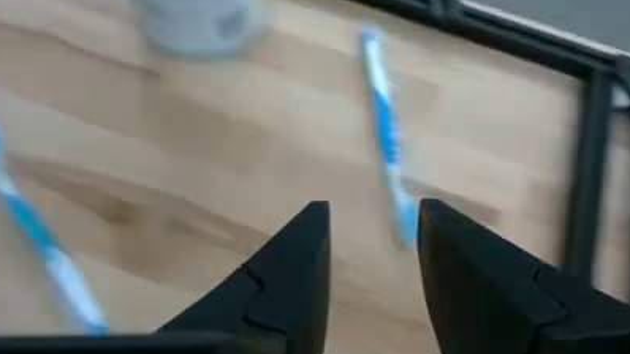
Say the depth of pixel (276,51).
41.6 centimeters
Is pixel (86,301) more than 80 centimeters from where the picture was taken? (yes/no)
no
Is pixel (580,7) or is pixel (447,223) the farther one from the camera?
pixel (580,7)
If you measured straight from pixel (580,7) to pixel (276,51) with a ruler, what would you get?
147.3 centimeters
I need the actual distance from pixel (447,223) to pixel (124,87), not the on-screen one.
35.7 centimeters
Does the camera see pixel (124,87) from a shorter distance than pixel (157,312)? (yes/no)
no
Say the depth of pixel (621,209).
37.4 centimeters
